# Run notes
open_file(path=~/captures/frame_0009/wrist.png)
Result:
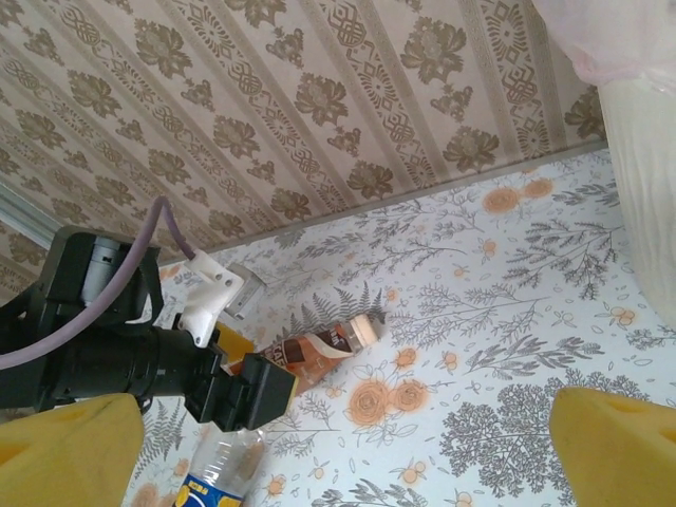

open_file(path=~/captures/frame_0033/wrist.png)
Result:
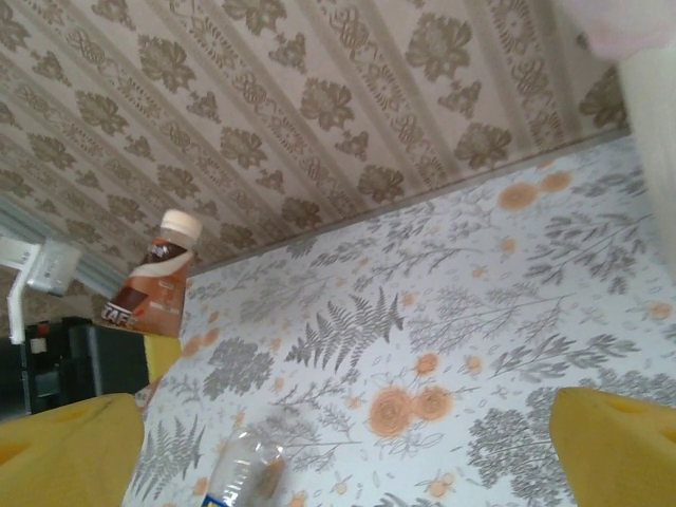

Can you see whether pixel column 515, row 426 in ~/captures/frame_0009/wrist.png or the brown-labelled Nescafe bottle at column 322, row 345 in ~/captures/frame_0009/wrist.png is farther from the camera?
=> The brown-labelled Nescafe bottle at column 322, row 345 in ~/captures/frame_0009/wrist.png
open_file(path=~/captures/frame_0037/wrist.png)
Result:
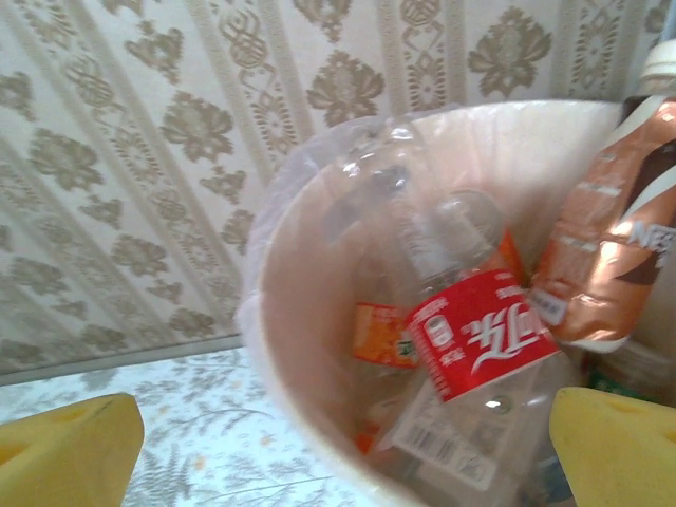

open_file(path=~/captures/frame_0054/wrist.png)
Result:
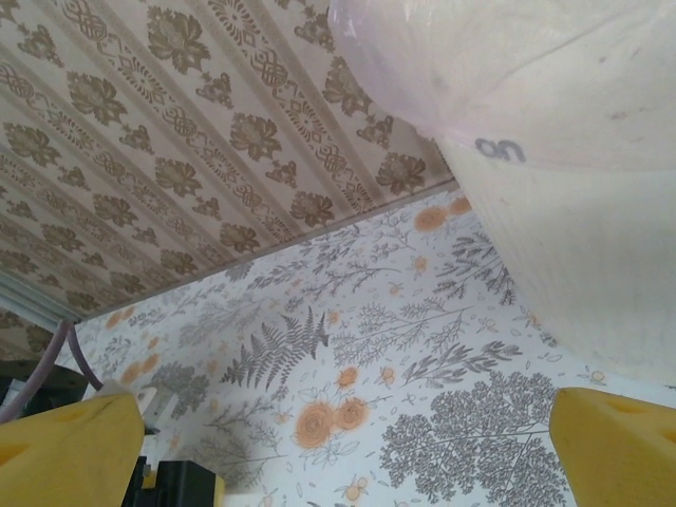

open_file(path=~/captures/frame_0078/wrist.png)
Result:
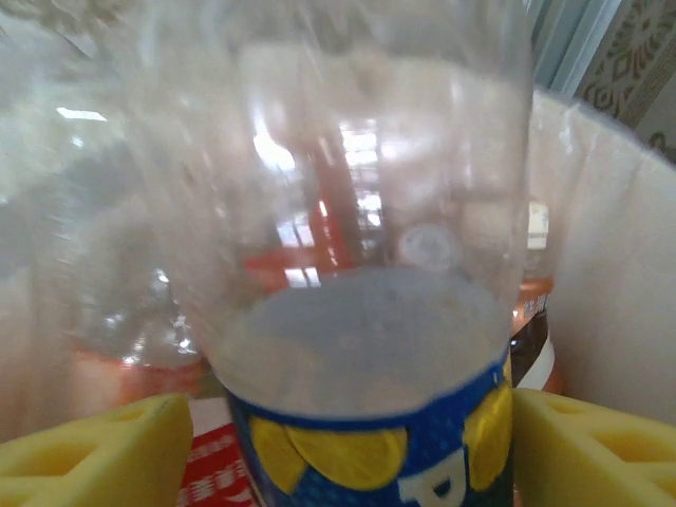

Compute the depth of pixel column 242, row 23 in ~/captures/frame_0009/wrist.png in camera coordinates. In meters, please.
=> 0.440 meters
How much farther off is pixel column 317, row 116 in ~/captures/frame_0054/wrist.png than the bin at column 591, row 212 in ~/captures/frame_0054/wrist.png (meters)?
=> 0.328 meters
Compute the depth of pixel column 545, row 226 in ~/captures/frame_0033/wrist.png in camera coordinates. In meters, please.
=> 0.410 meters
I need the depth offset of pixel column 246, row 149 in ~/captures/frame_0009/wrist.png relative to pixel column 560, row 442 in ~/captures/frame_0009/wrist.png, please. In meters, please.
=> 0.486 meters
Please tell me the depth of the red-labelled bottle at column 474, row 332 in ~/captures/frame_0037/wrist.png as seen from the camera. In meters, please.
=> 0.188 meters
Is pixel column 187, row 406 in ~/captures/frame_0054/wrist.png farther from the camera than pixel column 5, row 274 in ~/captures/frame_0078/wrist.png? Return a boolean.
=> True
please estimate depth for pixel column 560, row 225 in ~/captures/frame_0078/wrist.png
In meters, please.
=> 0.187 meters
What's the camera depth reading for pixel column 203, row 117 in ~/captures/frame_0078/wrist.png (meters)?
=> 0.182 meters
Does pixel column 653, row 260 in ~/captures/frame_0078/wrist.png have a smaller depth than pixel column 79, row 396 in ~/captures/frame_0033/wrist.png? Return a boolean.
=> True
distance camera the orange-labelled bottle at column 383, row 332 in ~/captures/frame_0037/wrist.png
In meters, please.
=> 0.297 meters
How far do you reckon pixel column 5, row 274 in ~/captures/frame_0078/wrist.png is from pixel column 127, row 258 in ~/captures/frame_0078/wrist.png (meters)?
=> 0.048 meters
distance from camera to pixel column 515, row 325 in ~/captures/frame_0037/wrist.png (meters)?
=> 0.187 meters
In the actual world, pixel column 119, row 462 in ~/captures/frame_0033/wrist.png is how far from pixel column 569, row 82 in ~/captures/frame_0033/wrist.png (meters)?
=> 0.497 meters
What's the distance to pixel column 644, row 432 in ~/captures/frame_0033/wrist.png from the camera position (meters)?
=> 0.068 meters
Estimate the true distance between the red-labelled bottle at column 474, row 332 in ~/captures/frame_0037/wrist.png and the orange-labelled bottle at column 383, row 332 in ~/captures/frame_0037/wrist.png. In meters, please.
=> 0.115 meters
